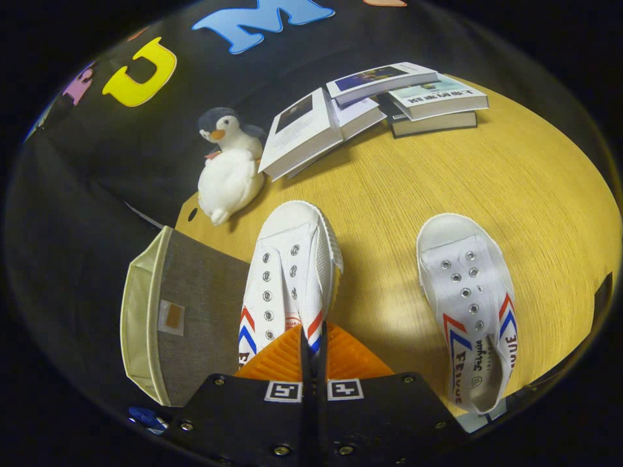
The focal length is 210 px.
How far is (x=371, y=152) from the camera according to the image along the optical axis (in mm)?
341

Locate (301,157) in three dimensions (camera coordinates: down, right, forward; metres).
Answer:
(-0.149, -0.017, 0.344)

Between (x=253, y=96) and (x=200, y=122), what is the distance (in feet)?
0.844

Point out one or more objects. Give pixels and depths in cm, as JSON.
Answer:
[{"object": "book", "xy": [434, 122], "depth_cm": 27.2}, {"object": "storage box", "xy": [178, 318], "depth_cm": 18.0}]

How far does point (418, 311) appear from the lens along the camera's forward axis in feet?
0.657

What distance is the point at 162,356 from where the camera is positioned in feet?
0.443

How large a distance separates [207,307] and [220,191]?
274mm

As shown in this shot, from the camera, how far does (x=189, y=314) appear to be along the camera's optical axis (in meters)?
0.196

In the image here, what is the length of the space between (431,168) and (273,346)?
0.317 meters

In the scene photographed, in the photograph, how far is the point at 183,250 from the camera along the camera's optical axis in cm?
23.4

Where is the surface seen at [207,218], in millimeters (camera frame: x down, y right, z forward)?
(-53, -299, 564)

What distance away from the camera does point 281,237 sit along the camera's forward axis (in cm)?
17.1

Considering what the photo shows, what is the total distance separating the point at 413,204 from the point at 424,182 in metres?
0.046

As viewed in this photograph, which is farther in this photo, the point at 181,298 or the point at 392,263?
the point at 392,263

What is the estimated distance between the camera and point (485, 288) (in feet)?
0.425

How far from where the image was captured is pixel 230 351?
217mm

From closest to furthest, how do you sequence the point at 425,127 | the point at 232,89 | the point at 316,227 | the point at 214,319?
the point at 316,227 → the point at 214,319 → the point at 425,127 → the point at 232,89

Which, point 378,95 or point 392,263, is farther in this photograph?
point 378,95
